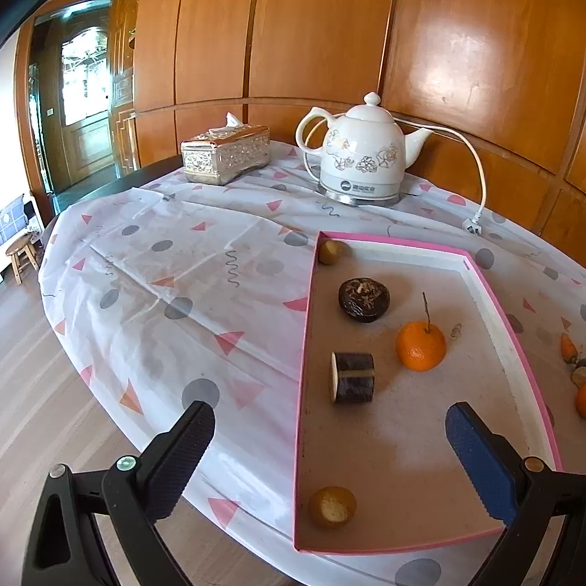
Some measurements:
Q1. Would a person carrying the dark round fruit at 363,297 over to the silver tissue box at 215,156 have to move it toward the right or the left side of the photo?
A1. Left.

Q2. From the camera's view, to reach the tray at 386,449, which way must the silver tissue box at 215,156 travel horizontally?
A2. Right.

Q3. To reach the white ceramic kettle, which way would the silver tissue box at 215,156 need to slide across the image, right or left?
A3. Right.

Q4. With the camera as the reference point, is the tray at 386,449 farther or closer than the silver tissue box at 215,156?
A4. Closer.

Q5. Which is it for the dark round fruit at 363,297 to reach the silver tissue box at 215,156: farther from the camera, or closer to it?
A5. Farther.

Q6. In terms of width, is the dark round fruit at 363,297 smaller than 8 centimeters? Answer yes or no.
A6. Yes.

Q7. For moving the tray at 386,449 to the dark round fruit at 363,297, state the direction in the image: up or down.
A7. Up.

